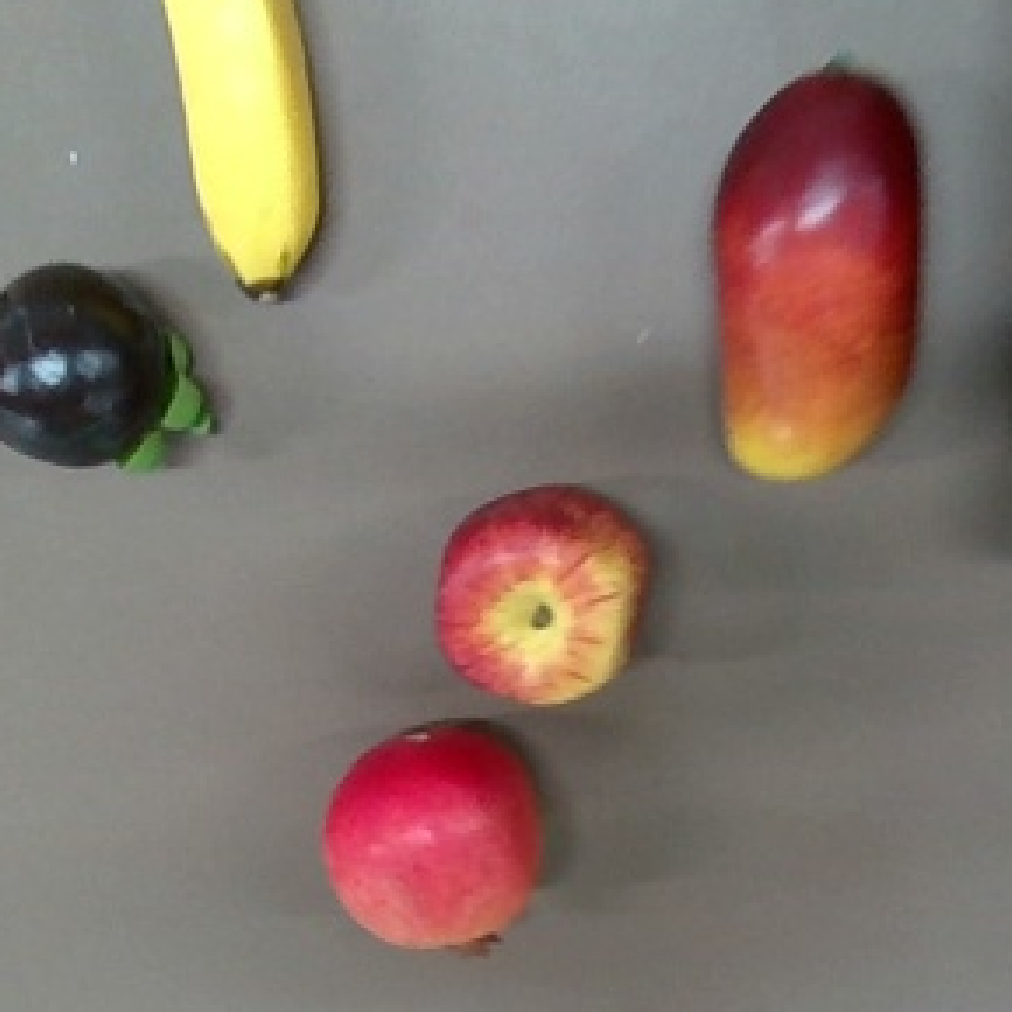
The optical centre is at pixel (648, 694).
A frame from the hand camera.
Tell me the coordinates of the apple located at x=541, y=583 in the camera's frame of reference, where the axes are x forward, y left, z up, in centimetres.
(42.5, 3.4, 3.5)
